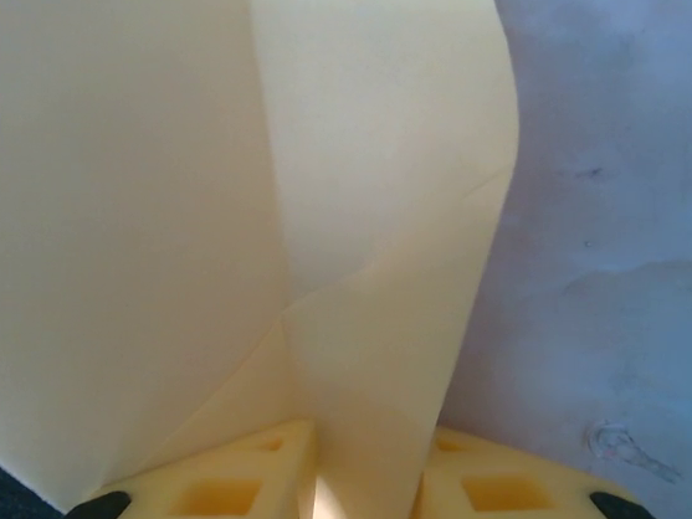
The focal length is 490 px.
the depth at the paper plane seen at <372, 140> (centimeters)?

I'd estimate 7.9 cm.

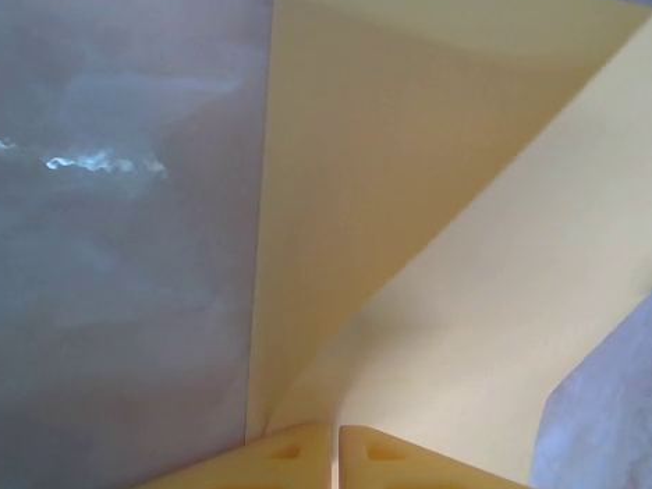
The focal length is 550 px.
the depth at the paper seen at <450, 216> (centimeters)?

I'd estimate 10.3 cm.

